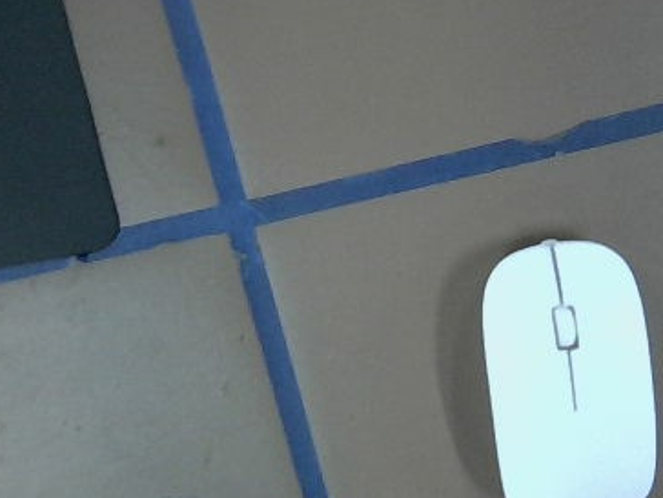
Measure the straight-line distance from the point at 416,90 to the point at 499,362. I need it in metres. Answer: ~0.099 m
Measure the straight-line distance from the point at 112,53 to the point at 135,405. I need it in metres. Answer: ~0.132 m
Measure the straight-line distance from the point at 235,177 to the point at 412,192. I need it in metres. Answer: ~0.063 m
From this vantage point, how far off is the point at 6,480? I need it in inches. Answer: Close to 13.5 in.
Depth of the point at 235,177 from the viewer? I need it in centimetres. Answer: 30.1 cm, roughly.
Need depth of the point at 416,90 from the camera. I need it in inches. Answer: About 11.3 in from the camera.
